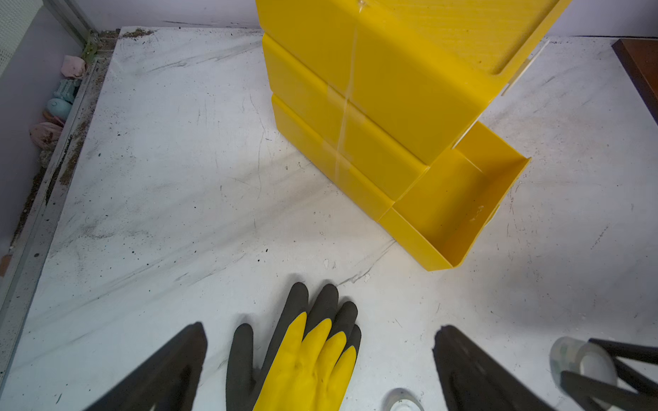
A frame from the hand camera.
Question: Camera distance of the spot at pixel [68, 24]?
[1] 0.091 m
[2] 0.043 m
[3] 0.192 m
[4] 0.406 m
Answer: 4

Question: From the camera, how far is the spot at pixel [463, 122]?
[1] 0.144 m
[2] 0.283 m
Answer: 1

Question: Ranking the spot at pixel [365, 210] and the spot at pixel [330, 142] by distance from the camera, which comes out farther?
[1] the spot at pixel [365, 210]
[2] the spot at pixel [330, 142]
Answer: 1

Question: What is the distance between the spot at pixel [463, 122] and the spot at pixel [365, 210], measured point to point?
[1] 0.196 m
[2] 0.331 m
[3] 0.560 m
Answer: 1

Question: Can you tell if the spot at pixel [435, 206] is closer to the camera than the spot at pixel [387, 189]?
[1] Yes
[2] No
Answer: 2

